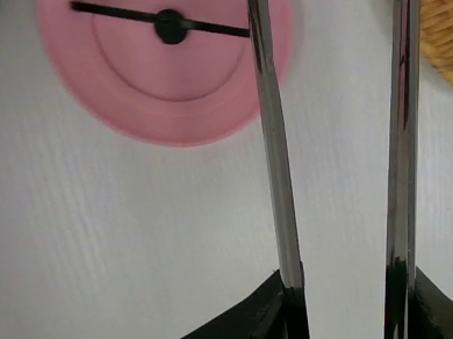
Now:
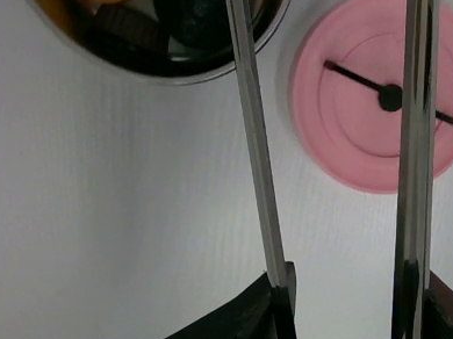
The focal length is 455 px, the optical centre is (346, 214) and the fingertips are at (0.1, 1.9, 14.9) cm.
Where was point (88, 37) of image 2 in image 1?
out of view
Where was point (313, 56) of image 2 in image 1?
[52, 0]
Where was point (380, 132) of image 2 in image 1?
[173, 72]
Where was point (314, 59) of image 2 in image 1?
[55, 4]
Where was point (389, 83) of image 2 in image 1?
[161, 8]
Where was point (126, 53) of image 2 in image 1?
out of view
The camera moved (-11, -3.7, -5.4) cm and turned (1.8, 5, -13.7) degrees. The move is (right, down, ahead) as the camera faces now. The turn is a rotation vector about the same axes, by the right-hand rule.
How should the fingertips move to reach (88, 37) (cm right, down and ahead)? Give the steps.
Same point in image 1: out of view, so can't triangulate
Depth: about 21.0 cm
Right of the camera: about -12.0 cm
Down from the camera: about -8.3 cm
From the fingertips = (right, down, depth) - fingertips = (-12.0, -8.3, 21.0) - (0.1, 1.9, 14.9) = (-12.1, -10.2, 6.1) cm
Would the fingertips close on that exact spot? no
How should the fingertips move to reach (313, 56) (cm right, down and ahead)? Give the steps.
Same point in image 1: (52, 0)
Lens distortion: small
Without the rotation = (52, 0) rotated by (-1.8, -5, 13.7) degrees = (60, -65)
Shift in x = 60 - 313 = -253 px
Pixels from centre = 60 - 346 = -286 px
Depth = (focal length * move right - pixels from centre * move ahead) / shift = (455 * (-11) - (-286) * (-5.4)) / (-253) = (-5005 - 1544.4) / (-253) = -6549.4 / (-253) = 25.9 cm
Right of the camera = (x - centre x) * depth / focal length = (313 - 346) * 25.9 / 455 = -1.9 cm
Down from the camera = (y - centre y) * depth / focal length = (56 - 214) * 25.9 / 455 = -9.0 cm
From the fingertips = (right, down, depth) - fingertips = (-1.9, -9.0, 25.9) - (0.1, 1.9, 14.9) = (-2.0, -10.9, 11.0) cm
Would the fingertips close on that exact spot? no
